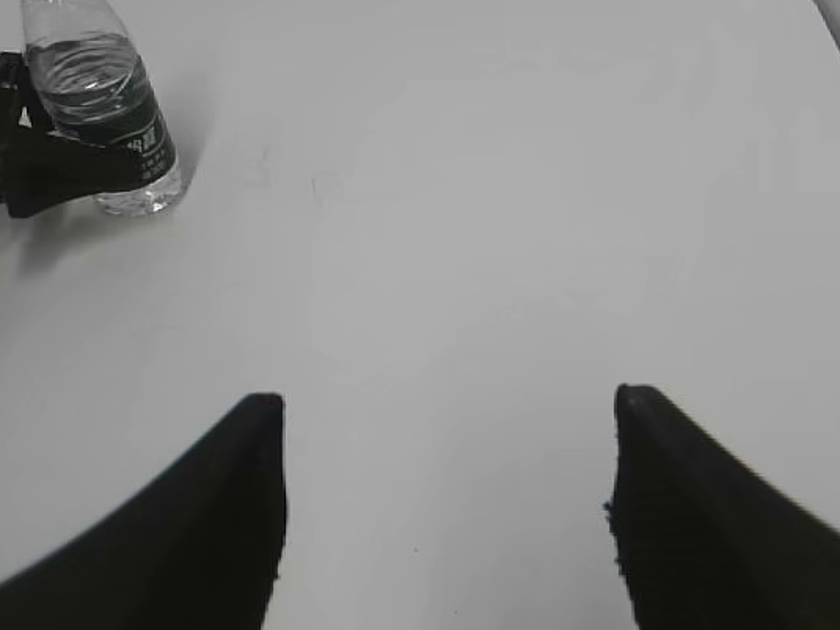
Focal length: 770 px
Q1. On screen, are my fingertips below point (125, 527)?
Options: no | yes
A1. no

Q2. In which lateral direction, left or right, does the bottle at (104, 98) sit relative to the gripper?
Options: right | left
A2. left

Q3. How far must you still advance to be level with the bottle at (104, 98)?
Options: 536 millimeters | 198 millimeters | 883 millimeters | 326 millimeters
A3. 326 millimeters

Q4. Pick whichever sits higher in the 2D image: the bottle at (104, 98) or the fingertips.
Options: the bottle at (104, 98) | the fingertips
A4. the bottle at (104, 98)

